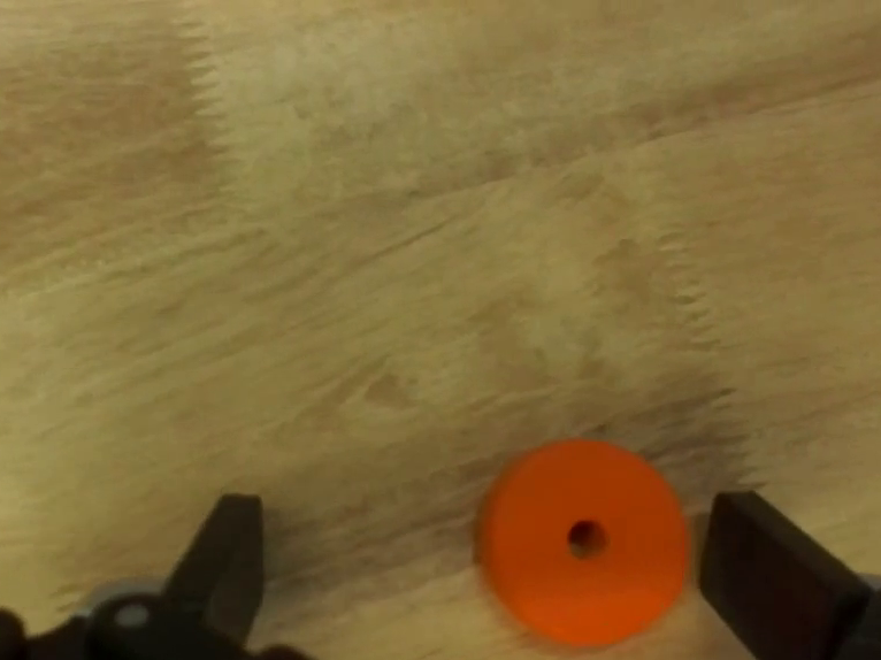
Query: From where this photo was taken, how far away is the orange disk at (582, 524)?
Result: 15 cm
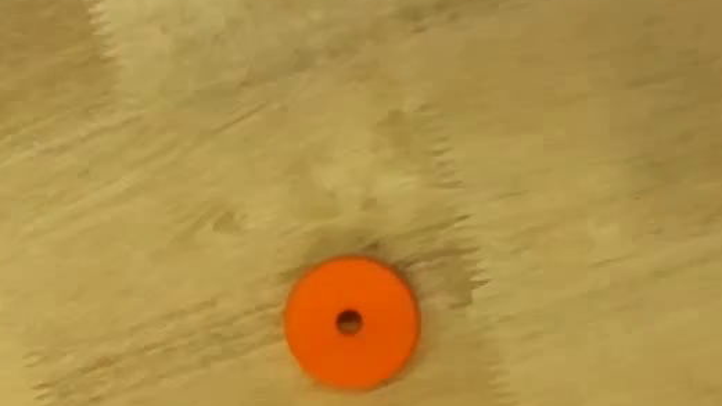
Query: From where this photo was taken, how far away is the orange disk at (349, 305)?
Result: 28 cm
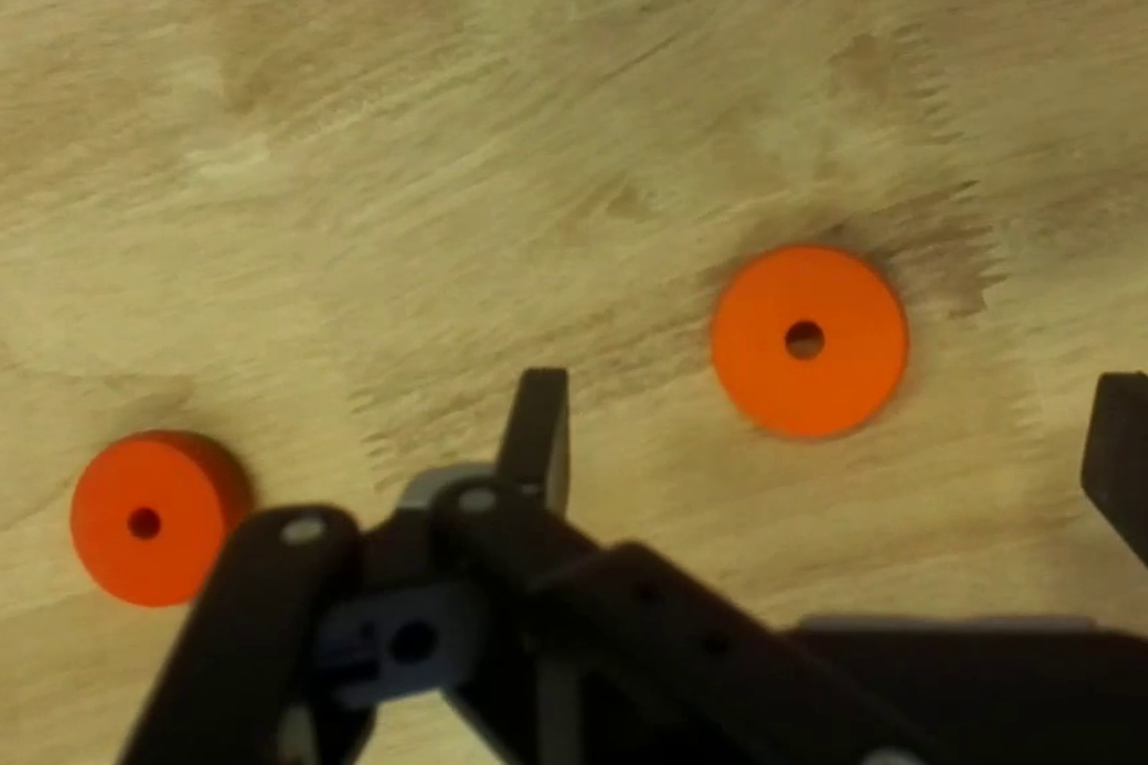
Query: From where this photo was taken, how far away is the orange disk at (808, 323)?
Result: 19 cm
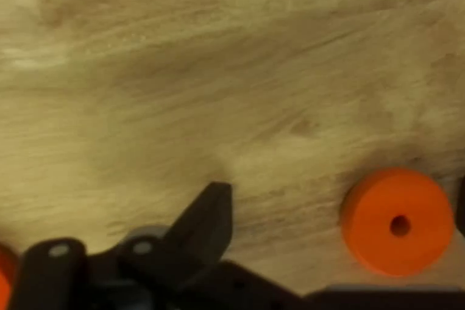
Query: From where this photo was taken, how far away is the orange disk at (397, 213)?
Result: 15 cm
